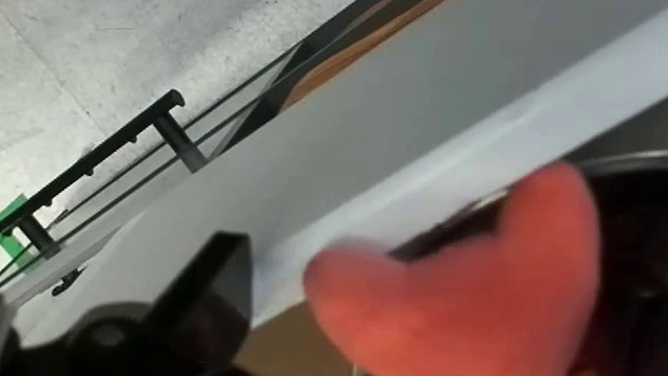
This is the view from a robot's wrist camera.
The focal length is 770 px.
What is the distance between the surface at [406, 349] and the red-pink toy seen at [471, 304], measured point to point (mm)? 13
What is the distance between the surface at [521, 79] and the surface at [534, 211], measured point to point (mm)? 24
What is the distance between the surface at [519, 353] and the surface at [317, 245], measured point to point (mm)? 43
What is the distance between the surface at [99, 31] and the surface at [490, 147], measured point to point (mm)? 659
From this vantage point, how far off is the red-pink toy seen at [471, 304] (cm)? 13.1
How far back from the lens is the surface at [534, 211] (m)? 0.139
